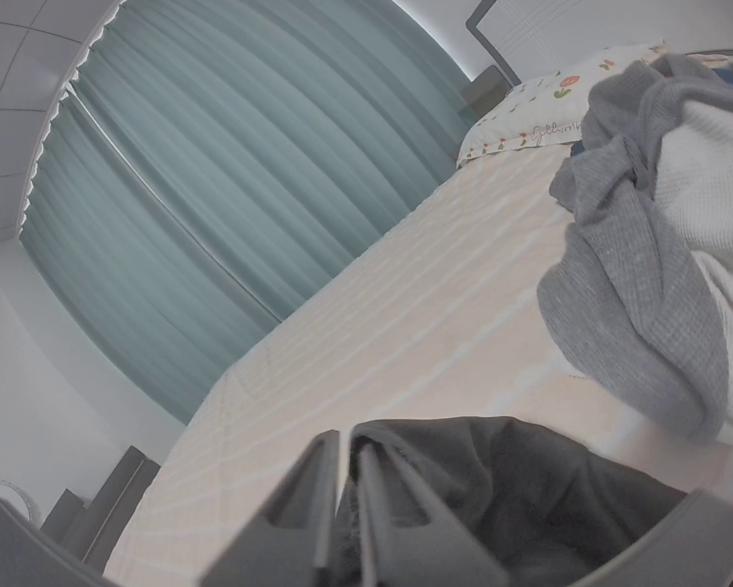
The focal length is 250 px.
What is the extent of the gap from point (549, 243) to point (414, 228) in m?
0.500

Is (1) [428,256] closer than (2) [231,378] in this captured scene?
Yes

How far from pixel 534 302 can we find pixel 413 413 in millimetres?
159

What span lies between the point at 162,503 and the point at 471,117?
2.030m

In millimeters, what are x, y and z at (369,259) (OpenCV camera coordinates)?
(13, -115, 853)

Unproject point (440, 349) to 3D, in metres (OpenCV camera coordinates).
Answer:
(0.083, 0.061, 0.276)

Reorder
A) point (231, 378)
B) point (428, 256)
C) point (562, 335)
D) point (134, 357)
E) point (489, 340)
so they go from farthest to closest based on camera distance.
point (134, 357)
point (231, 378)
point (428, 256)
point (489, 340)
point (562, 335)

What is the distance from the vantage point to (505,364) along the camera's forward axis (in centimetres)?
20.2

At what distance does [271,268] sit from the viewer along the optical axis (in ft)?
4.549

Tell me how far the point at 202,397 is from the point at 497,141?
7.925ft

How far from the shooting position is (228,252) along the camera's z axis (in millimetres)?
1344

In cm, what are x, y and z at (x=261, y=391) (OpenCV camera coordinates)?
(-25.9, 24.6, 57.7)

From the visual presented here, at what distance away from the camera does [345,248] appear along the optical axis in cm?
136.2

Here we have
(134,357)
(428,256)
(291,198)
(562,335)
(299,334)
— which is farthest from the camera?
(134,357)

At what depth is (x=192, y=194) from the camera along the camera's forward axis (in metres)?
1.204

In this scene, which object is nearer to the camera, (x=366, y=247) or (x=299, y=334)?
(x=299, y=334)

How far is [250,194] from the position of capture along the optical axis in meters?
1.241

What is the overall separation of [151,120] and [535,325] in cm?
193.4

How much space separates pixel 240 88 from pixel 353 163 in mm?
745

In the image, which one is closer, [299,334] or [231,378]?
[299,334]

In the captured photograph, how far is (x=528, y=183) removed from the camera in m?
0.408

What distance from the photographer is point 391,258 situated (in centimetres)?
67.5

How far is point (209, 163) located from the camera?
1.151m
